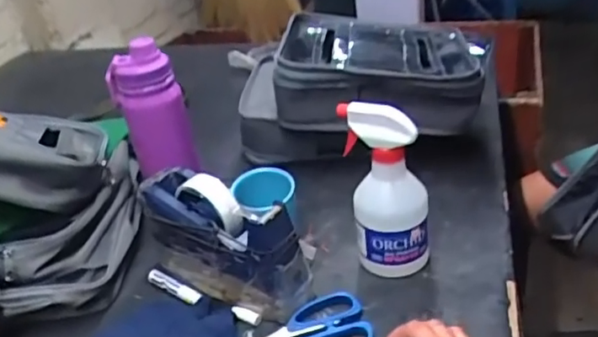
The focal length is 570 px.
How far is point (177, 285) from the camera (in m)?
0.640
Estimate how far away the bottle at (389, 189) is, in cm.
60.7
